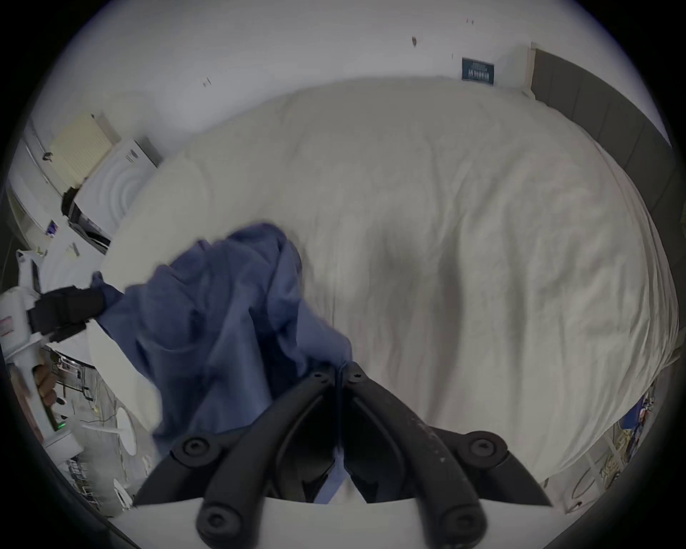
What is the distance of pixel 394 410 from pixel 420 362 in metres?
0.10

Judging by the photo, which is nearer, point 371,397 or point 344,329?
point 371,397

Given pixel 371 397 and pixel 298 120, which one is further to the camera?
pixel 298 120

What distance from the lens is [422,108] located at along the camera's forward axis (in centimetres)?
32.7

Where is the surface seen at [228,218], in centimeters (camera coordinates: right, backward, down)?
(-17.6, -27.1, -8.6)

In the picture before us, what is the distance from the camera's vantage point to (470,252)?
17.8 centimetres

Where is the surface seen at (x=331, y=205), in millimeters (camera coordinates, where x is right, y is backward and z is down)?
(-15, -237, -84)

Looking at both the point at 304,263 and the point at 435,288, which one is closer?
the point at 435,288

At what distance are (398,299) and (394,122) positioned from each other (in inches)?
13.32

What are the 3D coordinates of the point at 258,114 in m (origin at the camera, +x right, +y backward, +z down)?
(-0.304, -0.536, -0.576)

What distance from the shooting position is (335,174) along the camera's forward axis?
0.26m

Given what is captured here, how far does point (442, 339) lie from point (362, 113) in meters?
0.45

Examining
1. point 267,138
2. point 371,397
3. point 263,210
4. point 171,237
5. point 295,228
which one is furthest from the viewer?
point 267,138

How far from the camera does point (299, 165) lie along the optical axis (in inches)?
11.39

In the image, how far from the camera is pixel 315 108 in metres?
0.42

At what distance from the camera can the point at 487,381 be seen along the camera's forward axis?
12.9cm

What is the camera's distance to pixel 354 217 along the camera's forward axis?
222mm

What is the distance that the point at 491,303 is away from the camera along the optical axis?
0.509 ft

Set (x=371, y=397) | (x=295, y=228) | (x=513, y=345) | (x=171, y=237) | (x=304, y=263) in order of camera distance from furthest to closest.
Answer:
(x=171, y=237)
(x=295, y=228)
(x=304, y=263)
(x=513, y=345)
(x=371, y=397)

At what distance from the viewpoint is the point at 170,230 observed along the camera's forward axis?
0.31 meters

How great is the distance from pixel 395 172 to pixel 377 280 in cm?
15.5

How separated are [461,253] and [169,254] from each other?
448 mm

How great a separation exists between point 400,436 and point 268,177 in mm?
352
